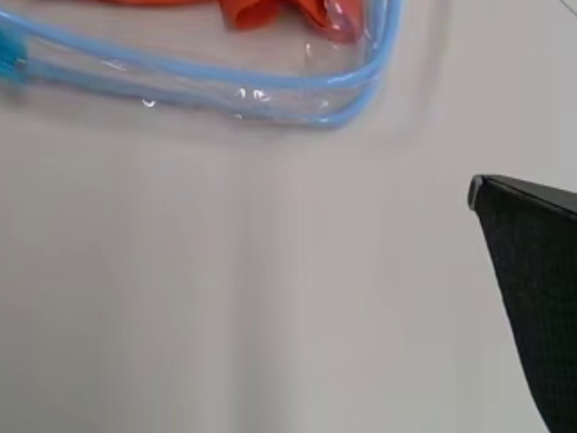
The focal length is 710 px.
In terms of distance from the camera, does point (x=574, y=273) exceed point (x=96, y=157)? Yes or no?

No.

How far back from the lens is point (x=246, y=213)? Round it. Use a full sentence.

Along the camera's viewing axis, point (x=246, y=213) is 24 cm out.

How far back from the lens is point (x=134, y=276)? Round it. Use a full sentence.

The picture puts point (x=134, y=276) at a depth of 22 cm.

Let me check the distance from point (x=293, y=403) to point (x=307, y=282). Round it. Use a full sentence.

The real-world distance between point (x=293, y=403) and point (x=307, y=282) is approximately 4 cm.

